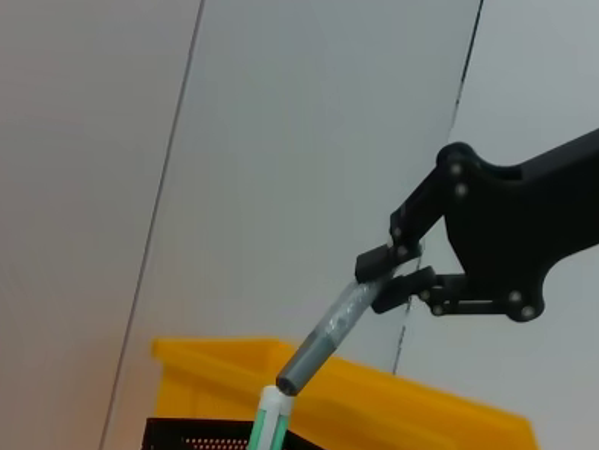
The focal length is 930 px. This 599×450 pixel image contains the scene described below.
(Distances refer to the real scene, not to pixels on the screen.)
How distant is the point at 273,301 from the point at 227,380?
230 mm

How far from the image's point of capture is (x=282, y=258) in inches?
28.67

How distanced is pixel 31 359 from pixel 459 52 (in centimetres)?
55.3

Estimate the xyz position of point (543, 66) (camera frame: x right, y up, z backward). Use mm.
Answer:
(232, 151, -899)

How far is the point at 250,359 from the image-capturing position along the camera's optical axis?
2.017ft

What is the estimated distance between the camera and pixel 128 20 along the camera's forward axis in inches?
21.15

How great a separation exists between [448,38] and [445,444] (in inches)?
21.05

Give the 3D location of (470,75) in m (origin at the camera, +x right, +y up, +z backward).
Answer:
(0.170, 0.149, -0.934)

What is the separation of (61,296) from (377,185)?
370 millimetres

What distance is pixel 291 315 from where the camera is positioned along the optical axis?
0.757 meters

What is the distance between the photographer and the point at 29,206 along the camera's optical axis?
1.656 feet

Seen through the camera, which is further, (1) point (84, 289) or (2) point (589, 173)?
(1) point (84, 289)

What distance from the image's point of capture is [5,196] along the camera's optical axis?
1.606 ft

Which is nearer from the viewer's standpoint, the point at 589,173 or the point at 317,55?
the point at 589,173

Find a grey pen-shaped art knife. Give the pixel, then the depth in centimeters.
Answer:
(325, 340), 42.2 centimeters

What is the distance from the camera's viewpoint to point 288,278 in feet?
2.432

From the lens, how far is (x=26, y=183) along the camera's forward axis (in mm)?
499

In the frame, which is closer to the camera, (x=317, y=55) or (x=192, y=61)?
(x=192, y=61)
